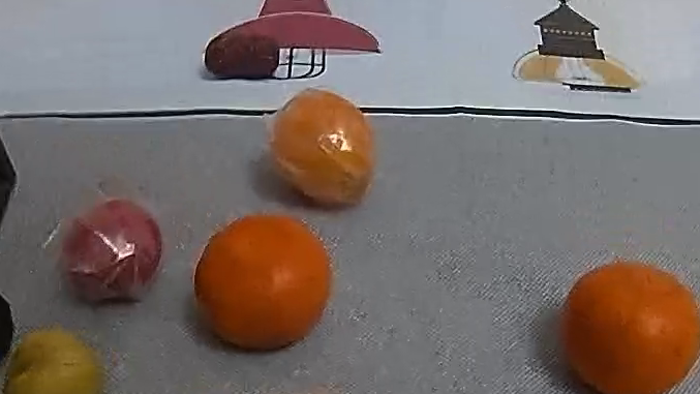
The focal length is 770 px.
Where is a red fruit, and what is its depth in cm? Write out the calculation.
Location: (111, 246)
Opposite edges: (61, 250), (161, 250)
Size in the image = 161 - 61 = 100 px
Actual size ≈ 2.9 cm
Distance from the camera = focal length · actual size / size in the image = 770 · 2.9 / 100 = 22.3 cm
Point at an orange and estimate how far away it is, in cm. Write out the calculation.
Location: (266, 270)
Opposite edges: (194, 282), (330, 282)
Size in the image = 330 - 194 = 136 px
Actual size ≈ 3.6 cm
Distance from the camera = focal length · actual size / size in the image = 770 · 3.6 / 136 = 20.4 cm
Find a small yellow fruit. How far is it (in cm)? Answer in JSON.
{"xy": [53, 382], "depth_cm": 17.0}
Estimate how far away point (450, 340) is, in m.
0.205
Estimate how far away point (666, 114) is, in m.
0.318
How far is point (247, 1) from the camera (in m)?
0.366
